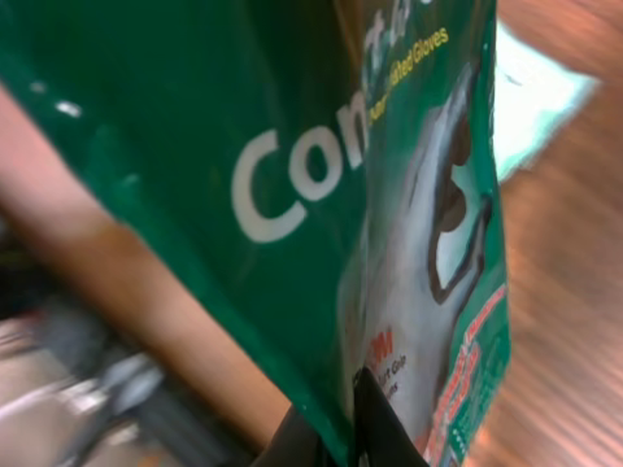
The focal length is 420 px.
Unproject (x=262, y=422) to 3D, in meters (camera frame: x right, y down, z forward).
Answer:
(-0.035, 0.137, 0.307)

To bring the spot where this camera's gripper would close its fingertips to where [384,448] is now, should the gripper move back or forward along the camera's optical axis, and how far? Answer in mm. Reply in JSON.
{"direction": "back", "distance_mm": 36}

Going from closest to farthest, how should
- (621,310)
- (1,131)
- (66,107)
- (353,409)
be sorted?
(66,107) < (353,409) < (621,310) < (1,131)

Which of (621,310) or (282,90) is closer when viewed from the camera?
(282,90)

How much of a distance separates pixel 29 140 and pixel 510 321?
37.6cm

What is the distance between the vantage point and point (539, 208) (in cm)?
21.4

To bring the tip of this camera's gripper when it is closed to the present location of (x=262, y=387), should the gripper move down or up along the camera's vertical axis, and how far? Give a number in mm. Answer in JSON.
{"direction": "down", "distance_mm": 75}

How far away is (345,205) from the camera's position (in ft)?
0.240

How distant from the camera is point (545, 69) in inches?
7.96

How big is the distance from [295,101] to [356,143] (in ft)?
0.049

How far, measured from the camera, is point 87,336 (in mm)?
321

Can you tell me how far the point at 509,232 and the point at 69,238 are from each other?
1.070 feet

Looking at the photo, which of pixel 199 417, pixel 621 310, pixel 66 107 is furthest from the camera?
pixel 199 417

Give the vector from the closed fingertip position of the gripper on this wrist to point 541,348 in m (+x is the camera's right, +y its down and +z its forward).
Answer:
(0.122, 0.030, 0.131)

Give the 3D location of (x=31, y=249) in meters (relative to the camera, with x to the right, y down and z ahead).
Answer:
(-0.222, 0.013, 0.349)

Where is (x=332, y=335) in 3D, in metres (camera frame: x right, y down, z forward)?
(0.004, 0.017, 0.072)

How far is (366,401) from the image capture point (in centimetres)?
7.4

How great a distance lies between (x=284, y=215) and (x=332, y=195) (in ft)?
0.035

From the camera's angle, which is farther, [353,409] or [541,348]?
[541,348]

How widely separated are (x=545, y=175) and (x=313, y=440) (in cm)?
20.1

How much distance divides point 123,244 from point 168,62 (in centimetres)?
30.4

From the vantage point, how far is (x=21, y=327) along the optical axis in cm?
34.0

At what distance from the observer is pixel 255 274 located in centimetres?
6.2

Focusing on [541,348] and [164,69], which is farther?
[541,348]

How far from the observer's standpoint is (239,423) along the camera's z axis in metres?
0.315

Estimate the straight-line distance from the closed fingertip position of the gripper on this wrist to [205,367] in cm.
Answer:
24.8

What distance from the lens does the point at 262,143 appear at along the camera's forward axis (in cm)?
6.1
